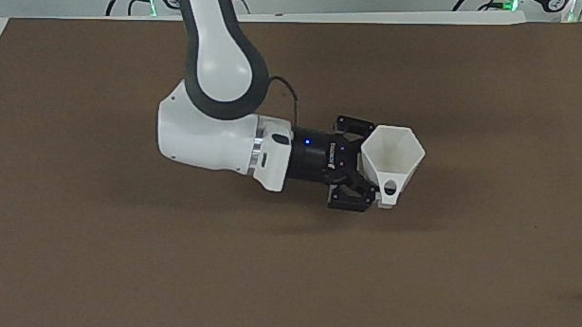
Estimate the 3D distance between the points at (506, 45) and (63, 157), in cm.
88.2
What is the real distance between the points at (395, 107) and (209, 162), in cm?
43.7
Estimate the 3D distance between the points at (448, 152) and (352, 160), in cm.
27.5
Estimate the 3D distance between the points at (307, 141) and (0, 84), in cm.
70.8
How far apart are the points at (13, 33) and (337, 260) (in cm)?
84.3
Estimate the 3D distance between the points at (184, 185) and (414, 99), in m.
0.45
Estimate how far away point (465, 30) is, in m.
1.24
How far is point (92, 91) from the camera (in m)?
1.12
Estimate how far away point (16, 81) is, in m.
1.14
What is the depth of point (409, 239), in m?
0.95
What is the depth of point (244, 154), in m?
0.78
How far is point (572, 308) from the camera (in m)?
0.89
